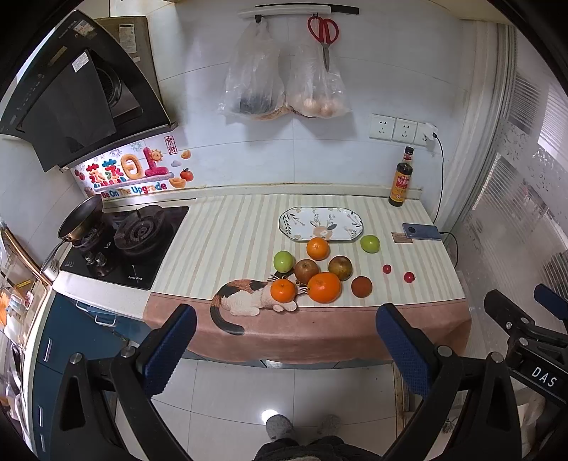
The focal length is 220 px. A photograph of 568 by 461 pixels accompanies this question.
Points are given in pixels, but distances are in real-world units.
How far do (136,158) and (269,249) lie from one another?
723mm

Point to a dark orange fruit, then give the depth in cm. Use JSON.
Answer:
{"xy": [361, 286], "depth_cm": 53.0}

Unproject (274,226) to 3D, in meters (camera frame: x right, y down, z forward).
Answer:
(-0.039, -0.048, 0.747)

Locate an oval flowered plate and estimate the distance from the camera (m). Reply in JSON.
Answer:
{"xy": [321, 223], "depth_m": 0.737}

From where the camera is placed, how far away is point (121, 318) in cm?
55.8

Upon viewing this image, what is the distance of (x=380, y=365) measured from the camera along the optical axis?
105.0cm

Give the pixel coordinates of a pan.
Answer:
(80,218)

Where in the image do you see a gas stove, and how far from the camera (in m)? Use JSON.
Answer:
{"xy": [124, 241], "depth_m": 0.690}

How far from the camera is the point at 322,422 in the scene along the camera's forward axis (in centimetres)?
85.1

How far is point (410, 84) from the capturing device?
0.483 metres

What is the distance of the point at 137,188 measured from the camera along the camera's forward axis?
2.831ft

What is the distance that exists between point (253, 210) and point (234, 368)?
91.6 cm

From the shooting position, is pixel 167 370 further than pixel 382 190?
No

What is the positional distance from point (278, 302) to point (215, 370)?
89.1 centimetres

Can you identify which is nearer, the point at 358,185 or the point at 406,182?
the point at 406,182

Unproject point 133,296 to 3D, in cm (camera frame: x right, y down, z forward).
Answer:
(-49.6, 18.1, 56.7)

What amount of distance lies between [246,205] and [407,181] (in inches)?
24.62

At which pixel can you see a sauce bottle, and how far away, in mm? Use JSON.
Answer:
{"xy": [401, 179], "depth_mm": 705}

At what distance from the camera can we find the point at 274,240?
70.4 cm

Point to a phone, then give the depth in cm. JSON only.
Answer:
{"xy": [422, 232], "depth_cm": 68.6}

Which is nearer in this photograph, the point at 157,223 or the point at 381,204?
the point at 157,223

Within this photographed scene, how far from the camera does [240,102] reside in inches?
19.37

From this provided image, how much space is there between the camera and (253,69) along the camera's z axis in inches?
16.96
